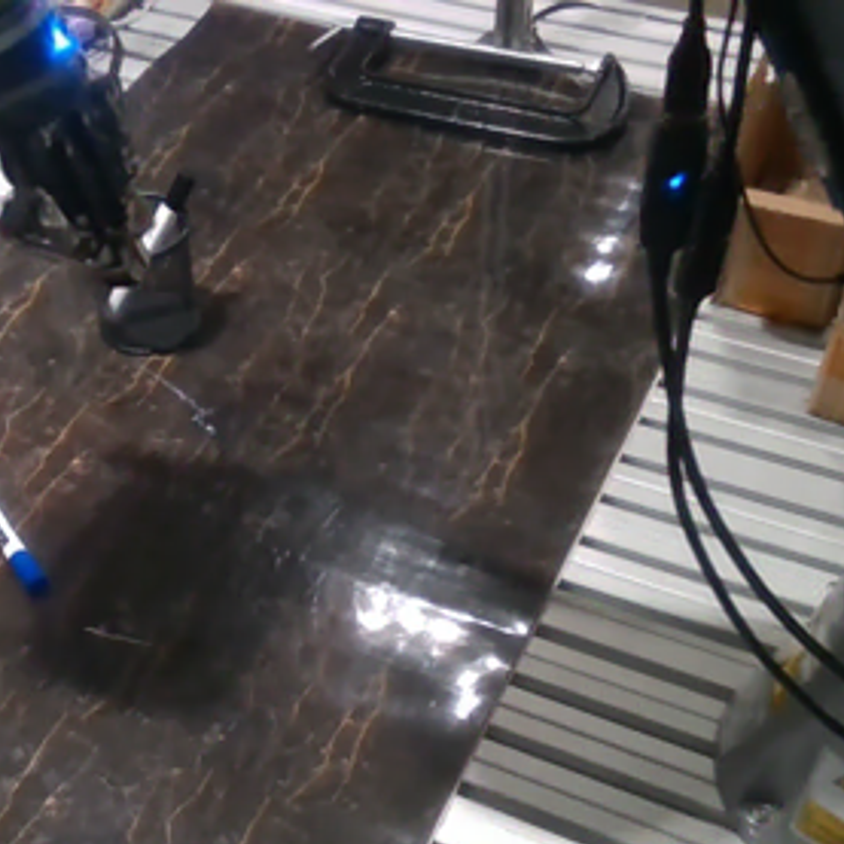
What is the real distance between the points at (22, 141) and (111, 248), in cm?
9.5
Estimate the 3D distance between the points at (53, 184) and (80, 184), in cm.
1.8
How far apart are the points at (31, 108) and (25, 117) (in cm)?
0.6
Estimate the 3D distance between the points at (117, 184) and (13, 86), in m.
0.114
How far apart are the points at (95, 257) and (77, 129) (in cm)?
7.7
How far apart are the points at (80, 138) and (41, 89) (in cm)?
6.2
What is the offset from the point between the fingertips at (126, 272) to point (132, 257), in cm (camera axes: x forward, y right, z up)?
-0.5, 0.4, 0.8
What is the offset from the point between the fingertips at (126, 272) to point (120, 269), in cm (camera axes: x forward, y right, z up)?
-1.8, -0.1, -0.2
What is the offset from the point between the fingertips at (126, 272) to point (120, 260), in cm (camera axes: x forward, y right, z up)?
-2.5, -0.1, 0.2
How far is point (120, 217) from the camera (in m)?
0.822
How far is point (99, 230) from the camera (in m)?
0.800
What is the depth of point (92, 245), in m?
0.795
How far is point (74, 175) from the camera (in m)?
0.769
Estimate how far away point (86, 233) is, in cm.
79.8
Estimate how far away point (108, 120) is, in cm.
81.0
